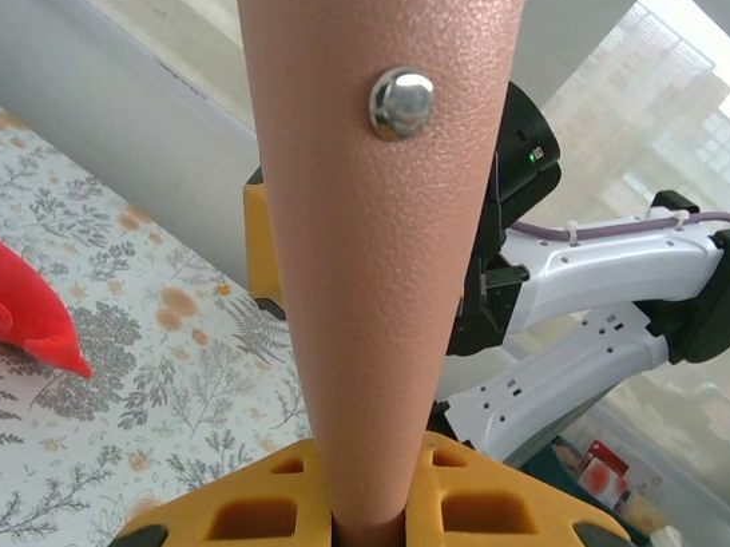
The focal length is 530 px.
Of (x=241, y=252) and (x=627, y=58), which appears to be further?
(x=241, y=252)

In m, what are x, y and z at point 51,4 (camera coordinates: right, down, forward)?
(-0.443, -0.380, 0.727)

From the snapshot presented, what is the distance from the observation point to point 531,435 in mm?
463

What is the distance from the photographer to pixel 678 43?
0.710m

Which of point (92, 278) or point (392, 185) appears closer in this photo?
point (392, 185)

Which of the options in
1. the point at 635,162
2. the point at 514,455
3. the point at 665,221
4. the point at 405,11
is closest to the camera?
the point at 405,11

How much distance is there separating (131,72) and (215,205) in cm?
22.4

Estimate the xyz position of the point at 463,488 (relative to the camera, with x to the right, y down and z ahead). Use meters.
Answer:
(0.013, 0.029, 0.071)

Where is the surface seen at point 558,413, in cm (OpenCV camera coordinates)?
(16.7, 12.2, 45.7)

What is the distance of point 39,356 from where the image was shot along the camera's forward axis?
0.389m

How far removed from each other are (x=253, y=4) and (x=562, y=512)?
0.066 meters

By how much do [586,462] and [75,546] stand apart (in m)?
0.743

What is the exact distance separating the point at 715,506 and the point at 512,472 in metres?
1.085

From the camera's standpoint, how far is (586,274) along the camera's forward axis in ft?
1.191

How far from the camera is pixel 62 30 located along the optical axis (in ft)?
2.427

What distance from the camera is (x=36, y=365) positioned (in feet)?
1.390

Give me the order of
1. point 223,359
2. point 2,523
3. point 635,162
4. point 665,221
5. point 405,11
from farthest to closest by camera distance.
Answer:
point 635,162
point 223,359
point 665,221
point 2,523
point 405,11

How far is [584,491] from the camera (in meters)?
0.786

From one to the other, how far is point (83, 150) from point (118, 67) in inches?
5.57

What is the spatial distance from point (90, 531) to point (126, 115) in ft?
2.028

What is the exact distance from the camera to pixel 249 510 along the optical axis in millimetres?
72

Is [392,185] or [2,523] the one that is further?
[2,523]

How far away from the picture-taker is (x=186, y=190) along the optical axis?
81.4cm
